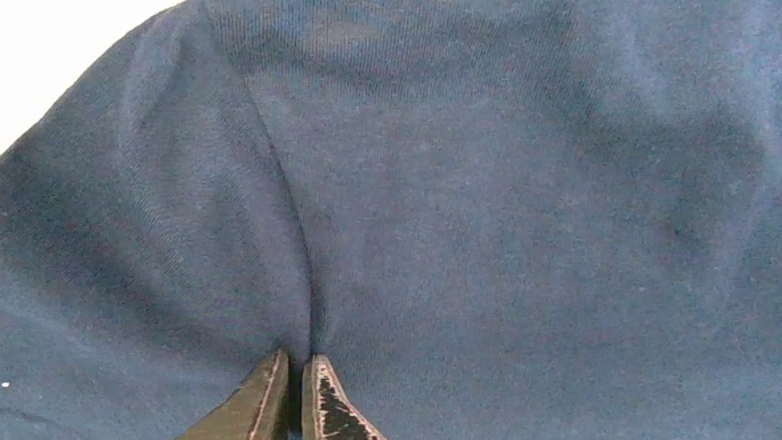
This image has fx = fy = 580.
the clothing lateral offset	4 centimetres right
